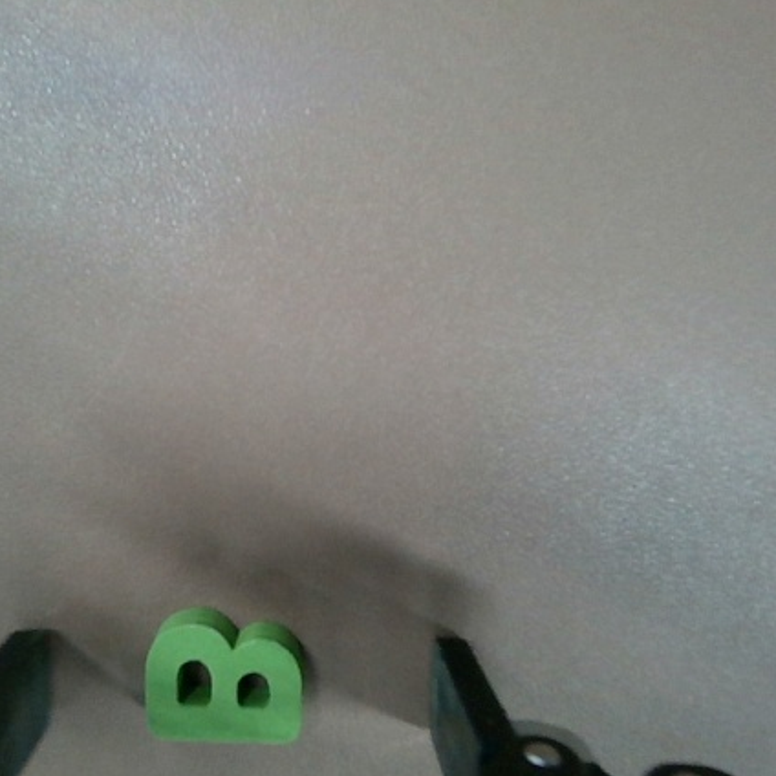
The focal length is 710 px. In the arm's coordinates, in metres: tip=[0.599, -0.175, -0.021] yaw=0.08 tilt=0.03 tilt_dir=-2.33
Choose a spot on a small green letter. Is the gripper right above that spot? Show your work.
Small green letter: at (218, 683)
Going straight down, the gripper lands at: (239, 676)
Offset right in the image ≈ -0.002 m
Offset up in the image ≈ 0.011 m
Image right, in the arm's axes = (cos(yaw), sin(yaw)) = (cos(0.08), sin(0.08)) = (0.997, 0.080)
Image up, in the arm's axes = (-sin(yaw), cos(yaw)) = (-0.080, 0.997)
Move = offset right · image right + offset up · image up = -0.002 · (0.997, 0.080) + 0.011 · (-0.080, 0.997) = (-0.003, 0.011) m
Target = tip + move = (0.599, -0.175) + (-0.003, 0.011) = (0.596, -0.164) m
Length of the move = √((-0.003)² + 0.011²) = 0.011 m
Lined up (within 0.02 m)? 0.011 < 0.02, so yes
